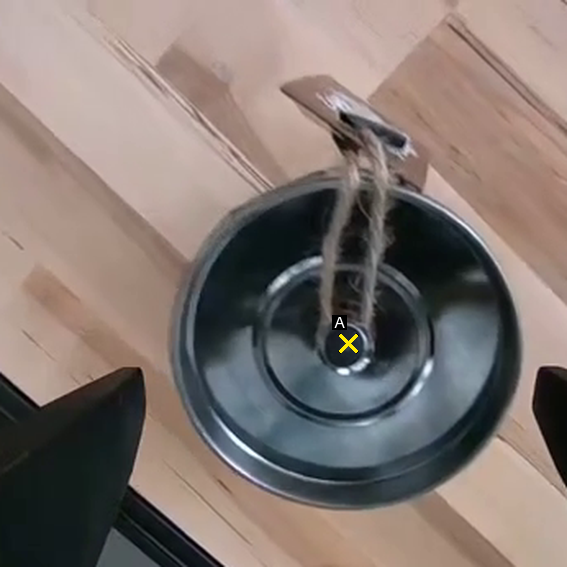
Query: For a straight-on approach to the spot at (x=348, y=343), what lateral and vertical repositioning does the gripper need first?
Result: 0 millimetres to the left and 6 millimetres up.
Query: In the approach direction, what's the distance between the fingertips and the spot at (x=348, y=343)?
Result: Roughly 10 millimetres.
